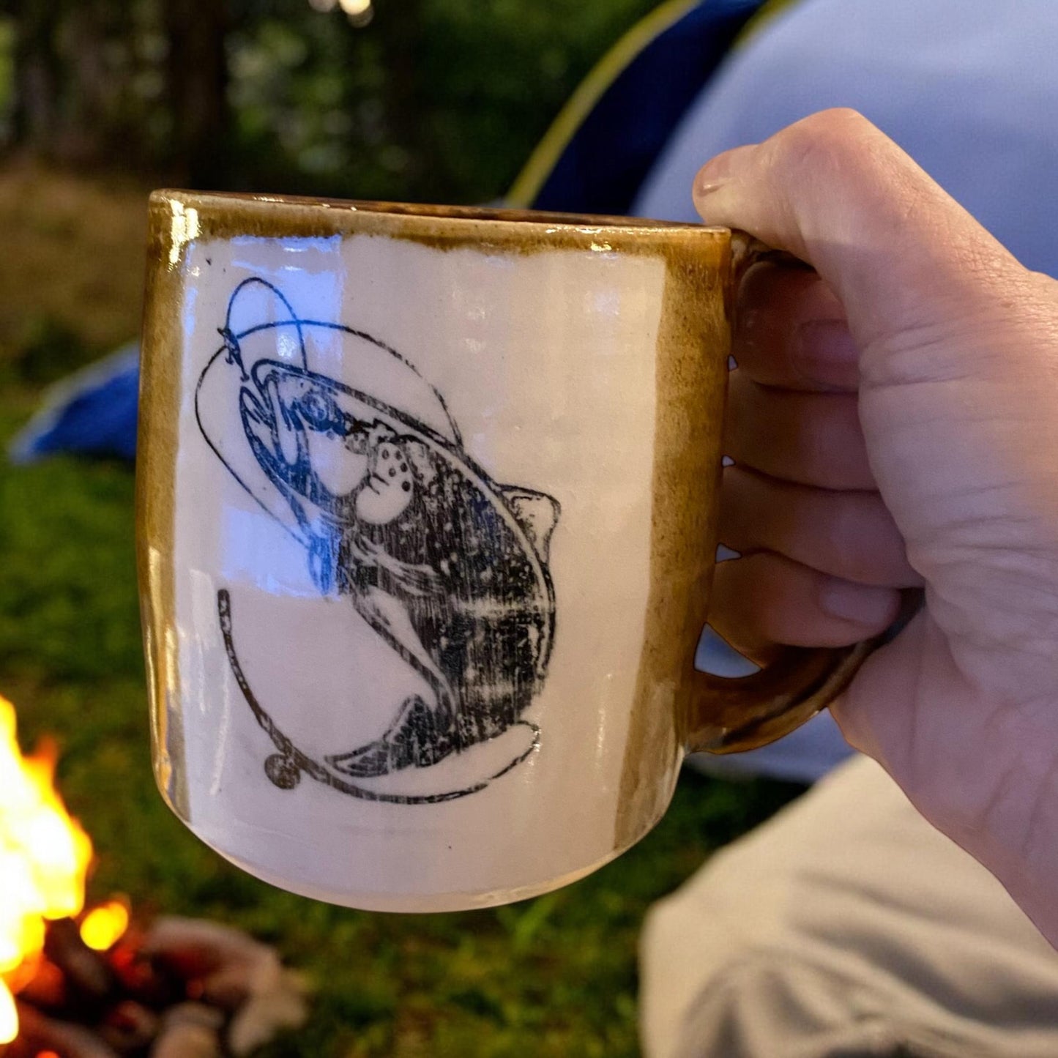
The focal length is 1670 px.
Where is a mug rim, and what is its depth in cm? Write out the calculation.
Position in the image: (416, 223)
Edge pixels: (149, 211), (729, 240)
Apparent size = √((729 - 149)² + (240 - 211)²) = 581 px
True size ≈ 7.9 cm
Distance from the camera = focal length × true size / apparent size = 1670 × 7.9 / 581 = 22.7 cm
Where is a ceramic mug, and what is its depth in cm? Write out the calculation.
Position in the image: (434, 541)
Edge pixels: (397, 207), (476, 906)
Apparent size = √((476 - 397)² + (906 - 207)²) = 703 px
True size ≈ 9.9 cm
Distance from the camera = focal length × true size / apparent size = 1670 × 9.9 / 703 = 23.5 cm
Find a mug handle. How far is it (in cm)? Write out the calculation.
Position in the image: (784, 672)
Edge pixels: (772, 739), (780, 253)
Apparent size = √((780 - 772)² + (739 - 253)²) = 486 px
True size ≈ 8.1 cm
Distance from the camera = focal length × true size / apparent size = 1670 × 8.1 / 486 = 27.8 cm
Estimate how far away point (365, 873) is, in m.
0.244
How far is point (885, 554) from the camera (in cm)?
30.5
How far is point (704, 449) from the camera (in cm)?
24.9
